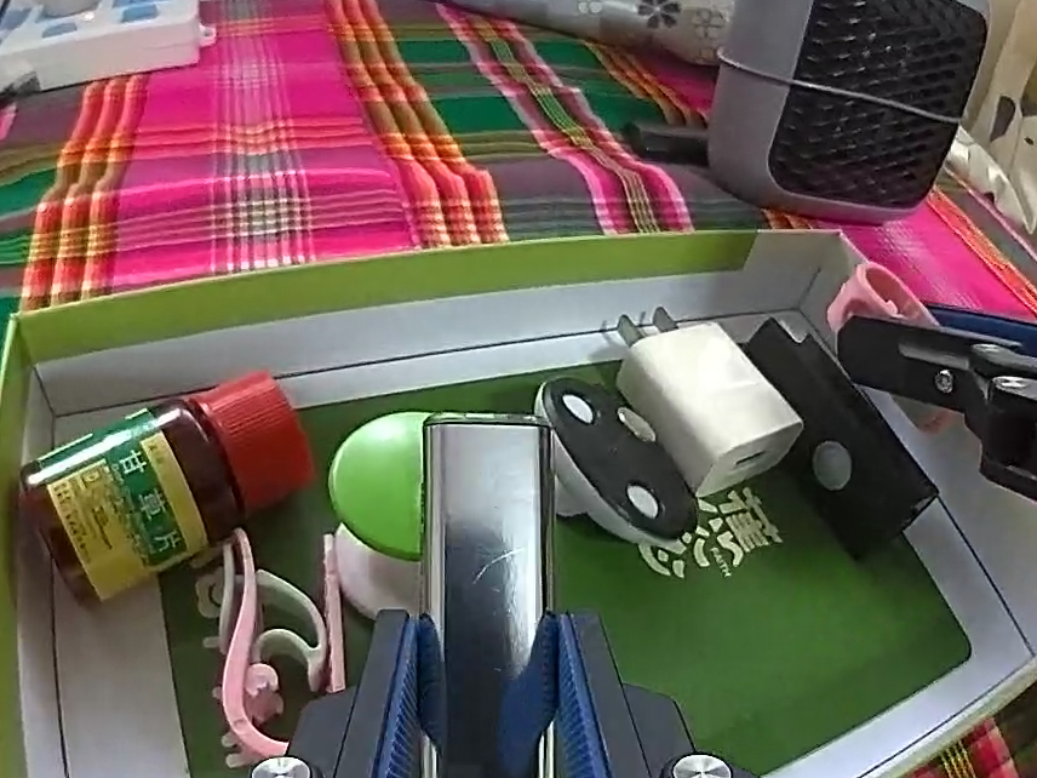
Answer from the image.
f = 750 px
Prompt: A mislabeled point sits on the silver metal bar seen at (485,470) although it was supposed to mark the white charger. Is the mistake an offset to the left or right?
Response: left

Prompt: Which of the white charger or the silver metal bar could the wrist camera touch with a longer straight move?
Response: the white charger

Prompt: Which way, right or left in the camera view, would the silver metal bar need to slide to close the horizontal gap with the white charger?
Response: right

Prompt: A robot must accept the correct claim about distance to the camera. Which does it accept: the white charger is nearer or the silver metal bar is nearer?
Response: the silver metal bar is nearer

